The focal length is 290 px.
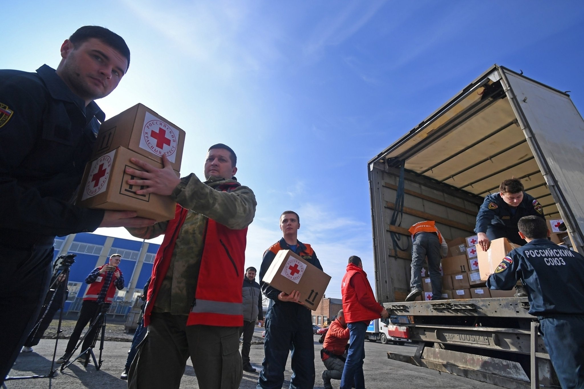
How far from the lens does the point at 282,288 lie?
280 centimetres

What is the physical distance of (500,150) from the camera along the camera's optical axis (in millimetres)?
5453

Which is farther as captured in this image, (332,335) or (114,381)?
(332,335)

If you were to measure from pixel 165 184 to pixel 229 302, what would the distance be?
0.67 meters

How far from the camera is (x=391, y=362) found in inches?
267

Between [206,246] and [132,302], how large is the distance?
83.8ft

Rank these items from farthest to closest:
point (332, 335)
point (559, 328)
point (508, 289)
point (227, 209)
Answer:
point (332, 335) > point (508, 289) > point (559, 328) > point (227, 209)

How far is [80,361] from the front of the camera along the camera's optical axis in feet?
14.3

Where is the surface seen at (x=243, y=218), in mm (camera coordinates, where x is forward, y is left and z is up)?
(1518, 254, -127)

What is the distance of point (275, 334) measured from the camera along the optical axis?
2734mm

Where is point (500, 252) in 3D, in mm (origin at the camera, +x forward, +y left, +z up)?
(3062, -2198, -611)

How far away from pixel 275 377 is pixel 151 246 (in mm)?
29806

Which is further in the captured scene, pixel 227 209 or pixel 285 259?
pixel 285 259

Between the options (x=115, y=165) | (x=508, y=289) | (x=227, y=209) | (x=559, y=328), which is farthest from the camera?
(x=508, y=289)

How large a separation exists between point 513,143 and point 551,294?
390 centimetres

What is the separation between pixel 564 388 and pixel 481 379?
93cm

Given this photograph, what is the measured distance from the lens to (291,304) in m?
2.89

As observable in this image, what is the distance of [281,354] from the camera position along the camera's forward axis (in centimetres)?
264

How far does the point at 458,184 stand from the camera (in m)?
6.46

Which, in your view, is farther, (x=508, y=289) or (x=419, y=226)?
(x=419, y=226)

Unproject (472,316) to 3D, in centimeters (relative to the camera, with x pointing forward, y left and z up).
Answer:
(311, -193, -130)

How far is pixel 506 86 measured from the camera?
11.3 feet

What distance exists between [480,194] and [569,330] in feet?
17.2
